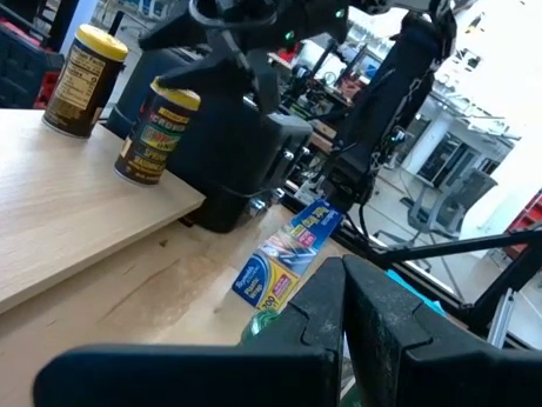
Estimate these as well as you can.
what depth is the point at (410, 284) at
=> About 770 millimeters.
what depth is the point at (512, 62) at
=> About 4155 millimeters.
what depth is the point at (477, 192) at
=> About 4412 millimeters.
